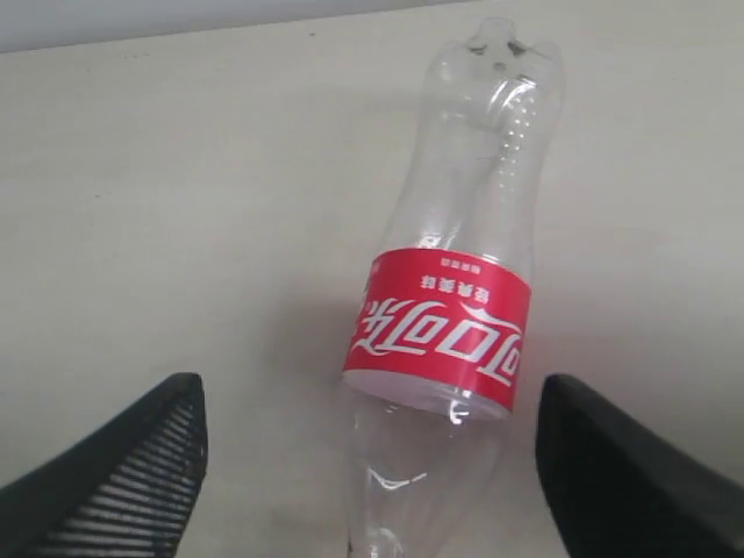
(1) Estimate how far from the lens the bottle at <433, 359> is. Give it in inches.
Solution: Approximately 7.3 inches.
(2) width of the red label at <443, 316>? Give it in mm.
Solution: I'd estimate 58 millimeters.
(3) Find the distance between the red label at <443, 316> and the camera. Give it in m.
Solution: The camera is 0.192 meters from the red label at <443, 316>.
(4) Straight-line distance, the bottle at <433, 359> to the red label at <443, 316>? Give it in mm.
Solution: The distance is about 15 millimeters.
